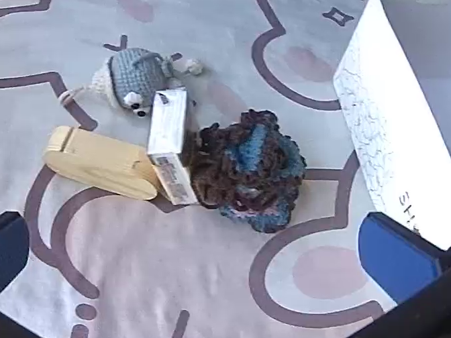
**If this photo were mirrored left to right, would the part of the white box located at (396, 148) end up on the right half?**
No

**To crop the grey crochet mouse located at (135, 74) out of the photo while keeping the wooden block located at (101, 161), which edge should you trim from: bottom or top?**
Top

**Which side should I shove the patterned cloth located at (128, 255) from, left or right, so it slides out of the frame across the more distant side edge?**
Left

